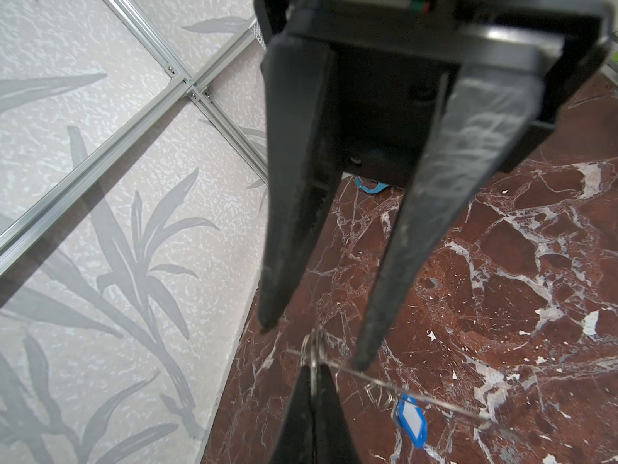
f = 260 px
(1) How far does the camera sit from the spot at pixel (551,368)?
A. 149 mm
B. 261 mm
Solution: B
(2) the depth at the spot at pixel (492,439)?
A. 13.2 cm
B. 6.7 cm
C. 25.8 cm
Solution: C
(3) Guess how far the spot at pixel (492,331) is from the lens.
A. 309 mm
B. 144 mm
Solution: A
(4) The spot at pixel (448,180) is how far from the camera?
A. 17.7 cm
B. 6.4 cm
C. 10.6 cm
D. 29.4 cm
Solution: B
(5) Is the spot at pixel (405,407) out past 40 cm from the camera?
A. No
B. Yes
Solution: A
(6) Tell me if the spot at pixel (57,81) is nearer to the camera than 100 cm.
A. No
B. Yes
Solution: B
